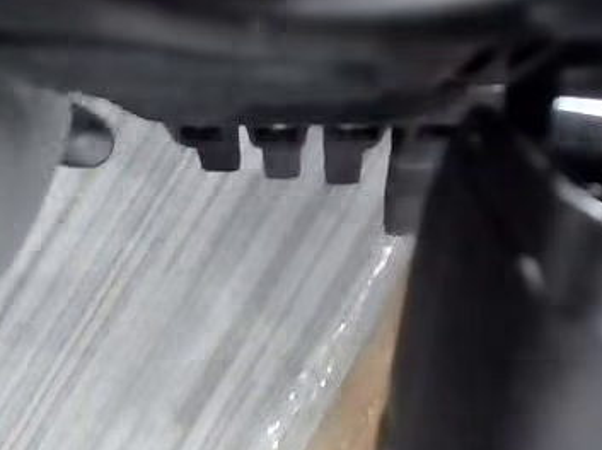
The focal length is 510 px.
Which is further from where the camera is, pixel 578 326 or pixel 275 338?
pixel 275 338

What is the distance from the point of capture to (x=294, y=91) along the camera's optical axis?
2.48 inches

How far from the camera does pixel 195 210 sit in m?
0.667

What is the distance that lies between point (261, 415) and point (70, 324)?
346 millimetres

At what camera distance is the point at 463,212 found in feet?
0.180

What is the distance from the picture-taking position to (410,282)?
6.8 cm

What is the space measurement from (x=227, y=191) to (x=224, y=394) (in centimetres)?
33.2

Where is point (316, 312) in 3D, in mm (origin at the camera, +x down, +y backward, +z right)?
(139, -812, 25)

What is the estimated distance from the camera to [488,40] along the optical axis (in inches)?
1.83

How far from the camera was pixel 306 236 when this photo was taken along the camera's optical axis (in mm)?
746

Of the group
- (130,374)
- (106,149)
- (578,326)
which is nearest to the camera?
(578,326)

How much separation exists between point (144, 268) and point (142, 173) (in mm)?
130

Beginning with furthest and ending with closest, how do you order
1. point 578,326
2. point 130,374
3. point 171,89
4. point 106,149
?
point 130,374 → point 106,149 → point 171,89 → point 578,326

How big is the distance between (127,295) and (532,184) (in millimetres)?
687

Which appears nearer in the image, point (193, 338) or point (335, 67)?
point (335, 67)

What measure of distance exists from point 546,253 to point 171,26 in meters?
0.041

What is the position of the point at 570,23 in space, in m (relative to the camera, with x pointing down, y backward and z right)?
(-0.018, -0.044, 0.024)

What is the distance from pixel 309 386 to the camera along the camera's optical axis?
85.3 centimetres

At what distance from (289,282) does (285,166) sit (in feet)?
2.083

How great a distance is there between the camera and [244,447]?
2.834 ft

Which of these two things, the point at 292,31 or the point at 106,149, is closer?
the point at 292,31

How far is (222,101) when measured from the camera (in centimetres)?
7.1

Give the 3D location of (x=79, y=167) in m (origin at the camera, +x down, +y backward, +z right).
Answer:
(-0.067, -0.595, -0.258)
